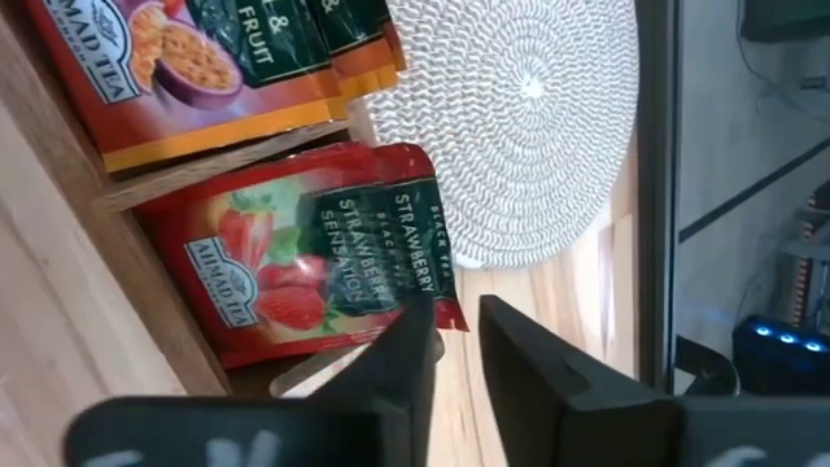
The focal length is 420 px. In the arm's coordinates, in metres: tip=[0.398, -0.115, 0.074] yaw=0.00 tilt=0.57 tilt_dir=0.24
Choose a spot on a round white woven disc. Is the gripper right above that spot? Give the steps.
Round white woven disc: at (511, 99)
Where the gripper would land: (409, 282)
Offset right in the picture ≈ 0.094 m
Offset up in the picture ≈ 0.062 m
Picture right, in the arm's axes = (cos(yaw), sin(yaw)) = (cos(0.00), sin(0.00)) = (1.000, 0.000)
Picture up, in the arm's axes = (-sin(yaw), cos(yaw)) = (0.000, 1.000)
Move = offset right × picture right + offset up × picture up = 0.094 × (1.000, 0.000) + 0.062 × (0.000, 1.000) = (0.094, 0.062) m
Target = tip + move = (0.398, -0.115) + (0.094, 0.062) = (0.492, -0.053) m
Length of the move = √(0.094² + 0.062²) = 0.113 m
Lined up (within 0.02 m)? 0.113 ≥ 0.02, so no
